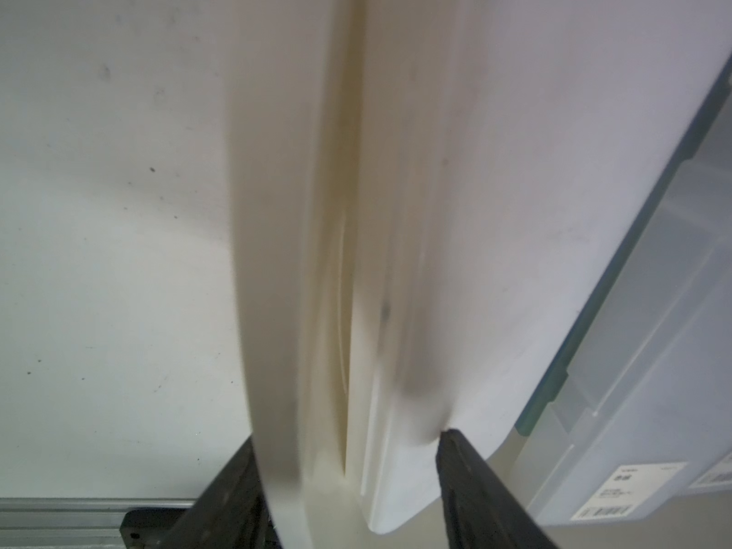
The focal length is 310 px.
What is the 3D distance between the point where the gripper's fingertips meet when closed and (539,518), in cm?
12.5

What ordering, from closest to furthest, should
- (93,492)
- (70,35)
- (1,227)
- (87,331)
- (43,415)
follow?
(70,35)
(1,227)
(87,331)
(43,415)
(93,492)

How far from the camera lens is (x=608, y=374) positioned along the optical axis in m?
0.113

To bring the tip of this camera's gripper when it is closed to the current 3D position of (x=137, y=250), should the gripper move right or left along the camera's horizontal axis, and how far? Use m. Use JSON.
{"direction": "left", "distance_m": 0.087}

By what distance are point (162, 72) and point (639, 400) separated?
0.188 m

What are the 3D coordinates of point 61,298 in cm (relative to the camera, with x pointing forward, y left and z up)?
(12.6, 12.7, -0.9)

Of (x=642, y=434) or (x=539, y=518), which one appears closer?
(x=642, y=434)

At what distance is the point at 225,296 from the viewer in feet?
0.439

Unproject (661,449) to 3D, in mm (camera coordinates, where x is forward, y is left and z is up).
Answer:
(136, -128, -71)

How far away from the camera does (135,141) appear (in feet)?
0.320

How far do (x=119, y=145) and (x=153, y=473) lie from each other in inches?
8.17

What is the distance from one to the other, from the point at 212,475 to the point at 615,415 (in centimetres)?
23.8

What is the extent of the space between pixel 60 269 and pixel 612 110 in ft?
0.594

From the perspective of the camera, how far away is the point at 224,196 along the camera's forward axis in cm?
11.0

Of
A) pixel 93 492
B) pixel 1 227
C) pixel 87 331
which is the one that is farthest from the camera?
pixel 93 492

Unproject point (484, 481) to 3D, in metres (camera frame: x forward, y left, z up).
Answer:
(0.073, -0.028, -0.045)

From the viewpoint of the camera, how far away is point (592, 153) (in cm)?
6.5

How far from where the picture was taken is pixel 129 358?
0.486 ft

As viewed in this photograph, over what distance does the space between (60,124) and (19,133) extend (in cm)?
1.3

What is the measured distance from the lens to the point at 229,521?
6.4 cm

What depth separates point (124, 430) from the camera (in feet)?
0.583

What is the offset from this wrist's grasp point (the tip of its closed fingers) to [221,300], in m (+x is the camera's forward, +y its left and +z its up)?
(0.039, 0.062, 0.039)

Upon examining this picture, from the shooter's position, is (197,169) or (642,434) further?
(642,434)

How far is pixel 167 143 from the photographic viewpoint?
0.324 ft

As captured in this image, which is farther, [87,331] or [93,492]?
[93,492]

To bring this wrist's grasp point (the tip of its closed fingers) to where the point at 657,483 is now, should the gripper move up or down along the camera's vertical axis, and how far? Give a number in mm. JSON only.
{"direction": "down", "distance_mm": 46}

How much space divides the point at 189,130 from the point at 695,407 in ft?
0.680
